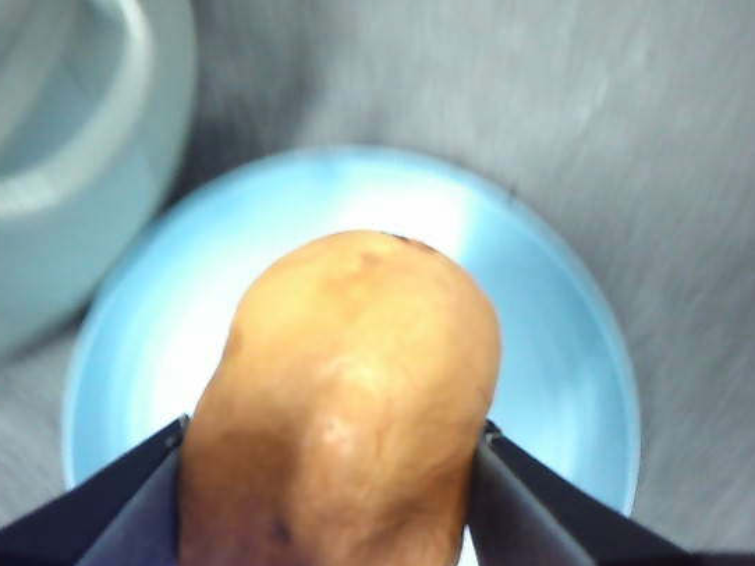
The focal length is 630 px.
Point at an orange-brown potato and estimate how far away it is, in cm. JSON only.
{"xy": [336, 424], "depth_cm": 9.3}
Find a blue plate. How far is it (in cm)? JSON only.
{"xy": [153, 333], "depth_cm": 24.6}
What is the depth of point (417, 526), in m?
0.100
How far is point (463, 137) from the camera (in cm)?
25.6
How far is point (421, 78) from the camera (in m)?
0.262
